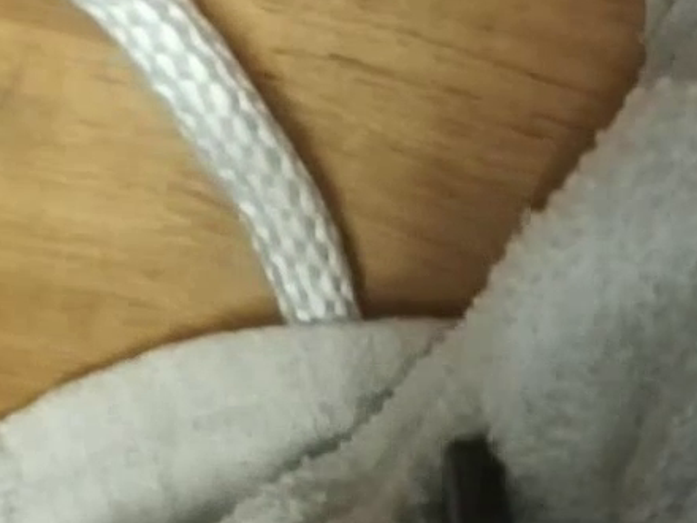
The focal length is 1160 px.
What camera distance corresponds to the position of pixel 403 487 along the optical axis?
0.544 ft

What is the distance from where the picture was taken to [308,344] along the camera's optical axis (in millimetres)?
191

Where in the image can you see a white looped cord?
(194, 81)

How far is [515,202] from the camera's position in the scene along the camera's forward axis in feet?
0.62

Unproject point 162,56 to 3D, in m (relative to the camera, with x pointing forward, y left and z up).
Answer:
(0.183, 0.028, 0.031)

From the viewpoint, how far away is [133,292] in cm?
20.1

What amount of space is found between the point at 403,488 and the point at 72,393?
67mm

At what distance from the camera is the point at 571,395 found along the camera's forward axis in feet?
0.48

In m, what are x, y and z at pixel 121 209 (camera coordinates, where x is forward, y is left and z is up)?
(0.198, 0.038, 0.008)

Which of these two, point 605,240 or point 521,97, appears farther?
point 521,97

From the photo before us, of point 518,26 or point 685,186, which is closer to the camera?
point 685,186

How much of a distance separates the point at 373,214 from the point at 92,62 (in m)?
0.05

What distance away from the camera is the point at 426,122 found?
7.40 inches

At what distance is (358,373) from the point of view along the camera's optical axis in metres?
0.19

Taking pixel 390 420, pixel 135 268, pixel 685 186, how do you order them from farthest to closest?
1. pixel 135 268
2. pixel 390 420
3. pixel 685 186

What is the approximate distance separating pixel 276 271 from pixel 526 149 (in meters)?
0.04

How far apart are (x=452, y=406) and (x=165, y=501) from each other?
0.202 ft

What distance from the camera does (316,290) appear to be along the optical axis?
19.0 cm
